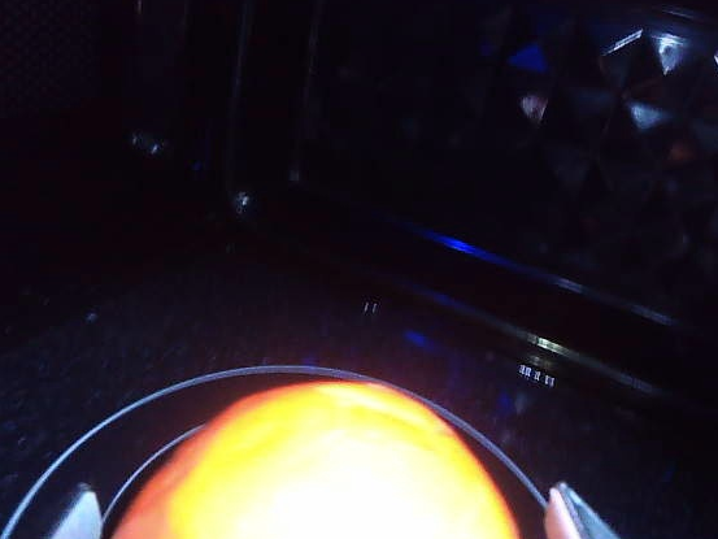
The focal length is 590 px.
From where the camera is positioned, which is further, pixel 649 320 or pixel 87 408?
pixel 649 320

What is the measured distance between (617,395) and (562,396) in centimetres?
2.4

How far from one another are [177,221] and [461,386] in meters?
0.157

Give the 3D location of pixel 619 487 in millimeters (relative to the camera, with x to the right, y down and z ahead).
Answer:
(93, 77, 209)

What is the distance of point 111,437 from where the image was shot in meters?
0.184

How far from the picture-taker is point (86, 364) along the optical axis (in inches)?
8.17

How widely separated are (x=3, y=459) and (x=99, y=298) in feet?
0.264

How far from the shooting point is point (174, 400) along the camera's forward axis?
0.658ft

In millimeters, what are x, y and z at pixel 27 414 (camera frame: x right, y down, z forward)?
(-100, 44, 184)

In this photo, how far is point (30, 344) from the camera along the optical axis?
0.687 feet

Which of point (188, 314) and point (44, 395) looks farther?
point (188, 314)

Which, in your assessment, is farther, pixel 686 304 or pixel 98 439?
pixel 686 304

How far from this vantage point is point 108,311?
0.234 meters

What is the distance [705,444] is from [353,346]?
14.8cm

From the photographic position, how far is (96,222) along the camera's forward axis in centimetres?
26.0

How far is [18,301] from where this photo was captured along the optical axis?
0.226m

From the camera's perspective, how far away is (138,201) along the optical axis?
278 millimetres

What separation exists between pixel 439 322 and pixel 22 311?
0.550ft

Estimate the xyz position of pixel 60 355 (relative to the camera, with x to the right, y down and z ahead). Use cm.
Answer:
(-10.3, 2.9, 20.8)

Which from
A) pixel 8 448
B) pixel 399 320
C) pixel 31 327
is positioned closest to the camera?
pixel 8 448

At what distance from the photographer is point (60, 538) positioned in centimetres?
8.1

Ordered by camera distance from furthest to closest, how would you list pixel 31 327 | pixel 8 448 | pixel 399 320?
1. pixel 399 320
2. pixel 31 327
3. pixel 8 448

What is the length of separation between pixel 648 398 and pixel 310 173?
191mm
